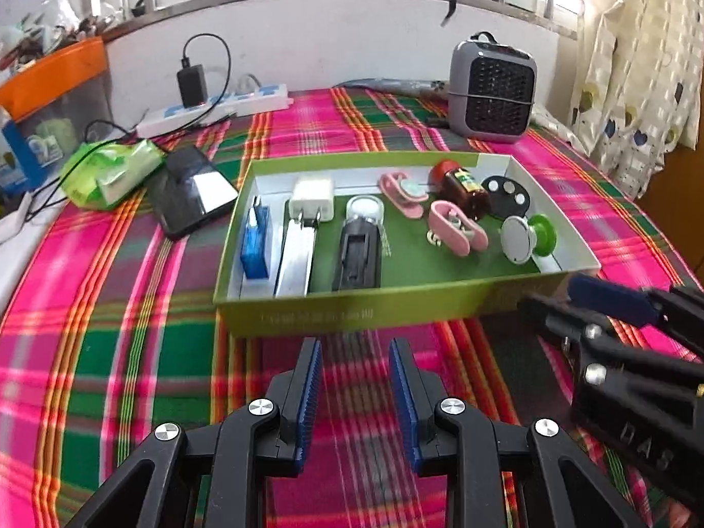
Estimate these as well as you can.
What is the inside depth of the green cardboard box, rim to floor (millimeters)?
34 mm
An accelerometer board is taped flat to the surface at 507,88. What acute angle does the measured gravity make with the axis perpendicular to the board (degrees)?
84°
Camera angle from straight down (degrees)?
43°
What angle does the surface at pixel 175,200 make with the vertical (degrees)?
89°
